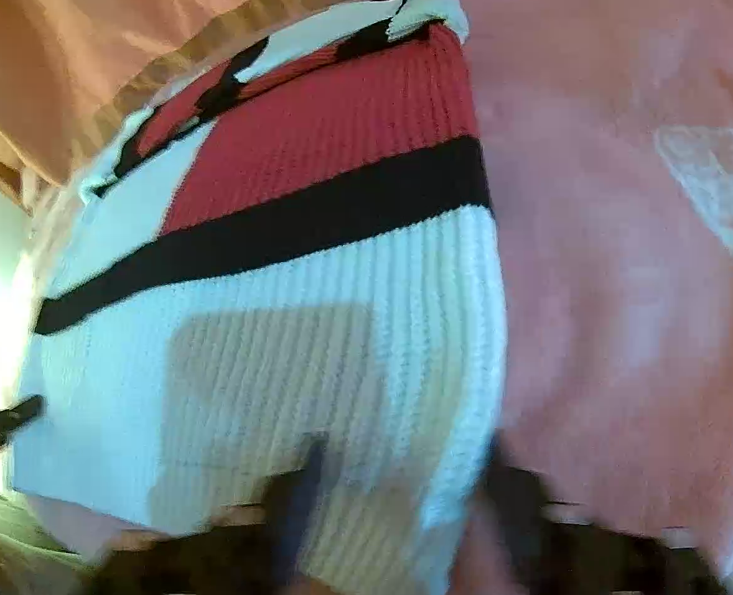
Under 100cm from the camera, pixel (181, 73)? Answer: Yep
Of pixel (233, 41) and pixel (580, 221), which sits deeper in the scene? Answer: Pixel (233, 41)
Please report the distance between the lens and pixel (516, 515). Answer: 7.5cm
